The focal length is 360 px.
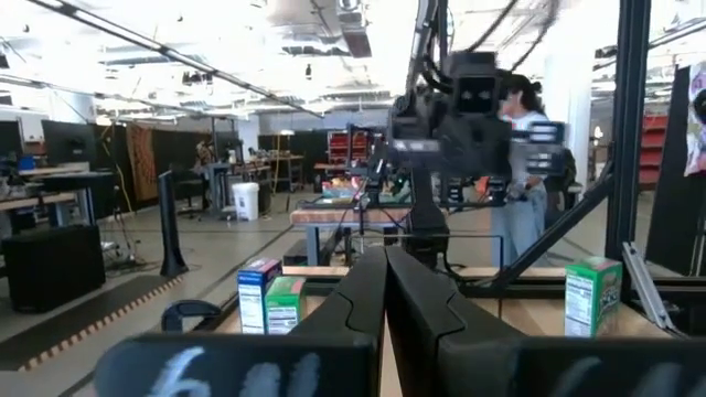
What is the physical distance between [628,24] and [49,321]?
3537 mm

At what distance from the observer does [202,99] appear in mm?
5301

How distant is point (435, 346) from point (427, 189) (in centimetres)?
66.9

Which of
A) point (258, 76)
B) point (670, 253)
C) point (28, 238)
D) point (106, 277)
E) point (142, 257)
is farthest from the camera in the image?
point (258, 76)

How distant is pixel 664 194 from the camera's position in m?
3.128

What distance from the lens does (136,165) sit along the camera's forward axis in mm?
5036

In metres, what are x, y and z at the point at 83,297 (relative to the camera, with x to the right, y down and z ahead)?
(-2.301, 0.809, 2.987)

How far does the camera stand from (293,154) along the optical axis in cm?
554.0

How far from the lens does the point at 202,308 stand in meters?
0.614

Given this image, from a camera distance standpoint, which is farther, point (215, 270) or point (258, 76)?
point (258, 76)

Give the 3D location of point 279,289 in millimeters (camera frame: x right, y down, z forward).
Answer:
(-100, 116, 470)

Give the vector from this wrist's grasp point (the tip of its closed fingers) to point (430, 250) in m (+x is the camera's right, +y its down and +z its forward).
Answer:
(0.139, 0.078, 0.596)

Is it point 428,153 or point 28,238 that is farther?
point 28,238

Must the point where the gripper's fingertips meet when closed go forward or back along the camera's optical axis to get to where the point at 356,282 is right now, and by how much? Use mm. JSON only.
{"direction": "back", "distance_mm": 32}

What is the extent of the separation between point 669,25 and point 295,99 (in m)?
4.699

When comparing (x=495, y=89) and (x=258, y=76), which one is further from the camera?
(x=258, y=76)

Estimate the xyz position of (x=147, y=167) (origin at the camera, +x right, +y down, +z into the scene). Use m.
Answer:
(-2.994, -0.498, 5.105)

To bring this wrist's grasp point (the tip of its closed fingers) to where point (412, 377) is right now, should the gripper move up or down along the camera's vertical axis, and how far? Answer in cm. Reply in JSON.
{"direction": "down", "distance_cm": 1.9}

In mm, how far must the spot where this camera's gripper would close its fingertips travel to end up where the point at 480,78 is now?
344

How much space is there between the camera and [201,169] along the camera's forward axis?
5.389m

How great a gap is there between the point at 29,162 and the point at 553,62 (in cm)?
593.6

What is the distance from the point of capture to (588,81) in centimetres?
441.9

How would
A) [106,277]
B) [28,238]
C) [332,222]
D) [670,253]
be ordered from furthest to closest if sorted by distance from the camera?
[106,277] > [670,253] > [28,238] > [332,222]

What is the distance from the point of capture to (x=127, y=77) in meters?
4.977

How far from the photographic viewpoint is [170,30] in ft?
14.135

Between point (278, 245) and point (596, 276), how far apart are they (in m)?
3.985

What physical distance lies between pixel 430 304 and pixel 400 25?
200.71 inches
